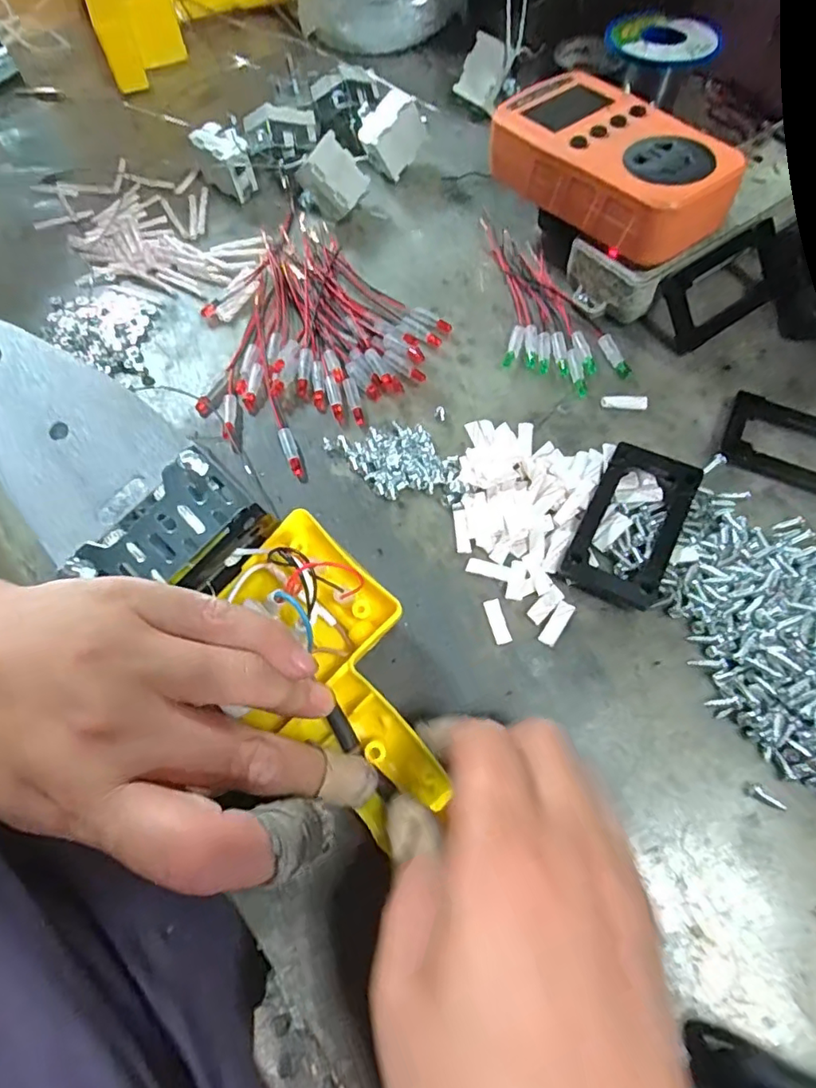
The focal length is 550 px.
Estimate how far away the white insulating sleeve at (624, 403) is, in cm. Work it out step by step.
Opposite edges: (600, 401), (648, 404)
True span ≈ 2.5 cm
Span in the image = √((648 - 600)² + (404 - 401)²) = 48 px
Depth = focal length · true span / span in the image = 550 · 2.5 / 48 = 28.6 cm
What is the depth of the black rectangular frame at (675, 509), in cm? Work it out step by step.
Opposite edges: (657, 453), (602, 600)
True span ≈ 7.1 cm
Span in the image = √((657 - 602)² + (600 - 453)²) = 157 px
Depth = focal length · true span / span in the image = 550 · 7.1 / 157 = 24.9 cm
